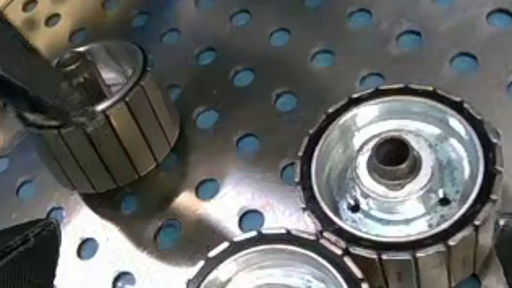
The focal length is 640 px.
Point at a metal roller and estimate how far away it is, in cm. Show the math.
Location: (399, 173)
Edges: (338, 106), (484, 261)
Apparent size = sqrt((484 - 338)^2 + (261 - 106)^2) = 213 px
Physical size ≈ 4.2 cm
Distance = focal length * physical size / apparent size = 640 * 4.2 / 213 = 12.6 cm
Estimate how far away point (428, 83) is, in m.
0.151
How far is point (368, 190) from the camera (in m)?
0.123
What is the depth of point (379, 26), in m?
0.163
